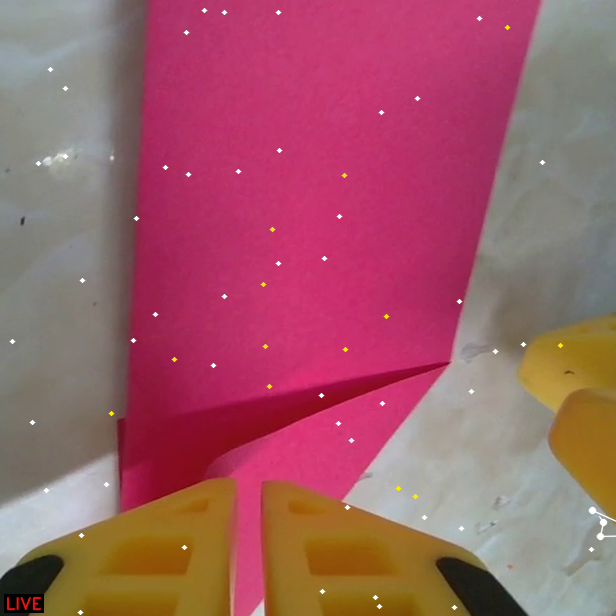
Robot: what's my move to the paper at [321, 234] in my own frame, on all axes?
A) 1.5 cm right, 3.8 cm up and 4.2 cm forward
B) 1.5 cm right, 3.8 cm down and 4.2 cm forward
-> A
